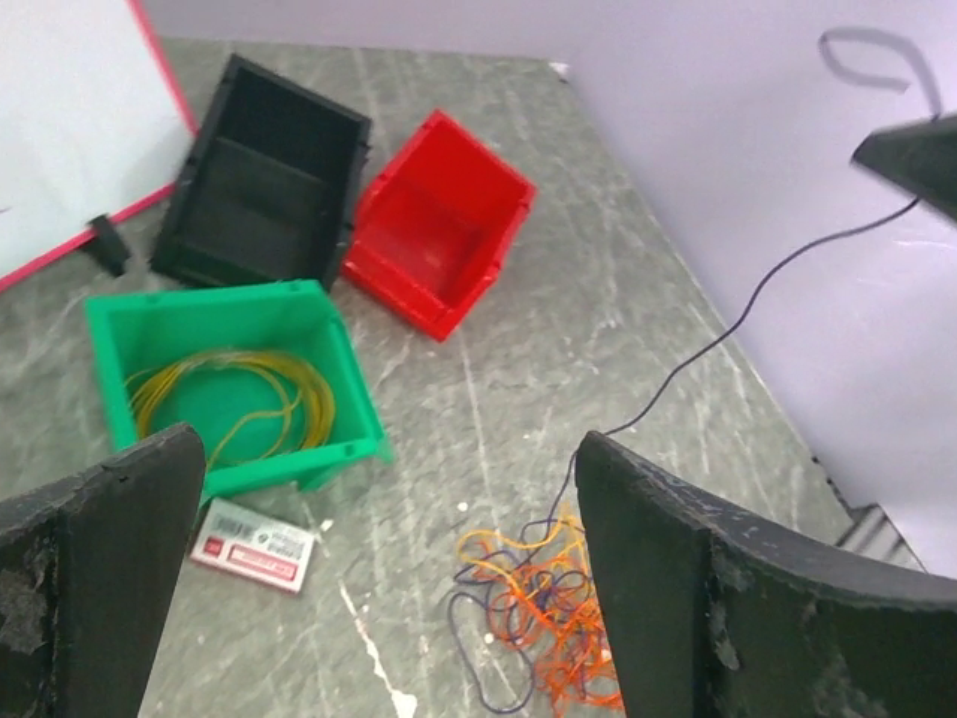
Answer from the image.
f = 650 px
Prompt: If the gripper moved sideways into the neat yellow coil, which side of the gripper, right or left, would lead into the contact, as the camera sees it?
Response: left

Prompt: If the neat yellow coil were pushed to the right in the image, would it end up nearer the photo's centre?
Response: yes

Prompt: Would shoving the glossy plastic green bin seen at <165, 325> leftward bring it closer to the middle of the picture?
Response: no

